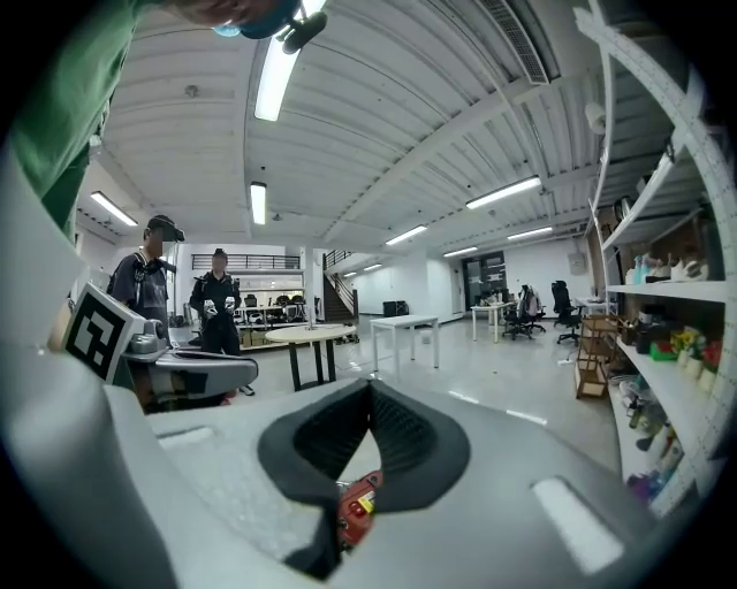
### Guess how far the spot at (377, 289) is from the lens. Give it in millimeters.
5766

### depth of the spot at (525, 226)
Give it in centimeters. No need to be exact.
349

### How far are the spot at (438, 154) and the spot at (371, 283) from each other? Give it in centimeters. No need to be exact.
434

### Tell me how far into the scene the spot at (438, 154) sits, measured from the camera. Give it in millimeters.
1834

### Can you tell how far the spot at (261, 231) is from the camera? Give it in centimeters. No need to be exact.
376

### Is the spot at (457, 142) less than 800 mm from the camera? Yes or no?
No.

